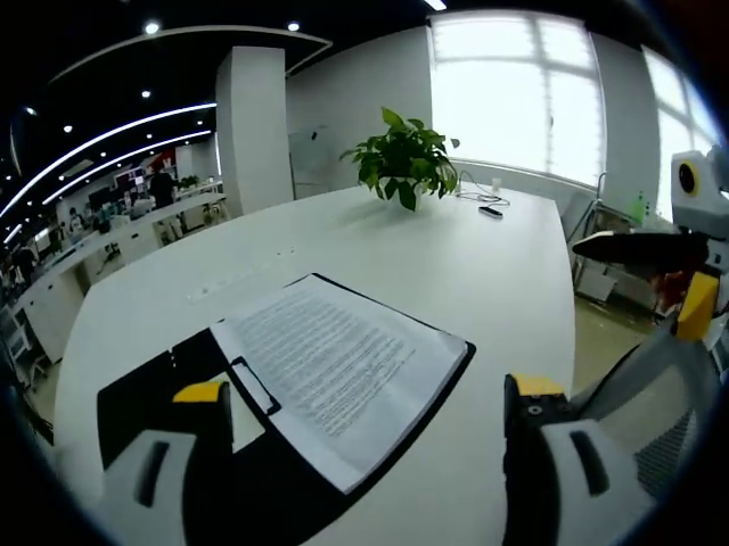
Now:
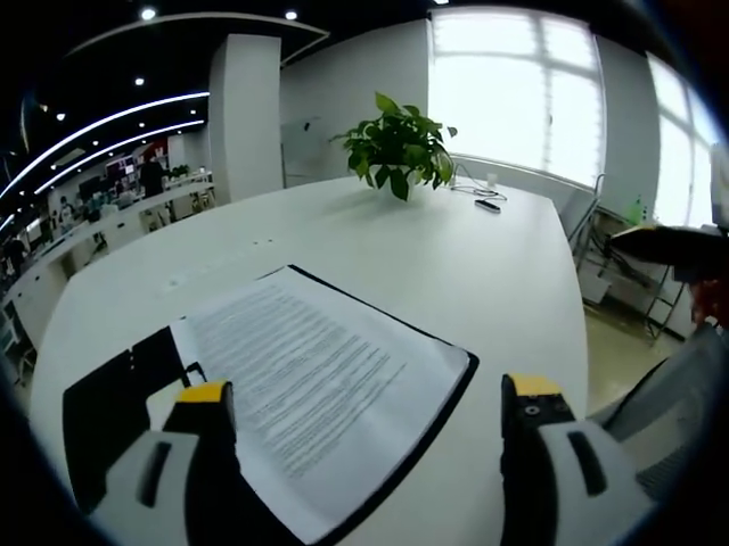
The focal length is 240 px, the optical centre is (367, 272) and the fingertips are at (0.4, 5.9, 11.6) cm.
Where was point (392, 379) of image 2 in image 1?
[406, 360]
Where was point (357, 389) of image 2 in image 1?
[379, 368]
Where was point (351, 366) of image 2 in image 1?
[373, 352]
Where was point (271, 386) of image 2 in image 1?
[309, 370]
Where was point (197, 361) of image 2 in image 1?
[241, 355]
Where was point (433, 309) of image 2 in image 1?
[438, 307]
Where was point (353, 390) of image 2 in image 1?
[376, 369]
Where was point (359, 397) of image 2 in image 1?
[381, 374]
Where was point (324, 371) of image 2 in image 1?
[352, 356]
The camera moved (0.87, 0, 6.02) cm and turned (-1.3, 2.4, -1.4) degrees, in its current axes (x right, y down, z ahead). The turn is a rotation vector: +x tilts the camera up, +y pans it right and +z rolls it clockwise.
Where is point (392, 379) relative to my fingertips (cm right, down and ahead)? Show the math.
Same point in image 1: (406, 360)
Lens distortion: small
Without the rotation = (406, 360) rotated by (1.3, -2.4, 1.4) degrees = (393, 354)
Parallax in y = 354 - 379 = -25 px
Pixels from centre = 354 - 272 = 82 px
Depth = (focal length * move down - pixels from centre * move ahead) / parallax = (240 * 0 - 82 * 6.02) / (-25) = (0 - 493.64) / (-25) = -493.64 / (-25) = 19.7 cm
Right of the camera ≈ 2.3 cm
Down from the camera ≈ 9.5 cm
From the fingertips = (right, down, depth) - fingertips = (2.3, 9.5, 19.7) - (0.4, 5.9, 11.6) = (1.9, 3.6, 8.1) cm
Between the fingers? no
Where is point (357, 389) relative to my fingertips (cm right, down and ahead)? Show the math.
Same point in image 1: (379, 368)
Lens distortion: too large to triangulate
Estimated depth ≈ 18.0 cm
Right of the camera ≈ -0.8 cm
Down from the camera ≈ 9.6 cm
From the fingertips = (right, down, depth) - fingertips = (-0.8, 9.6, 18.0) - (0.4, 5.9, 11.6) = (-1.2, 3.7, 6.4) cm
Between the fingers? no
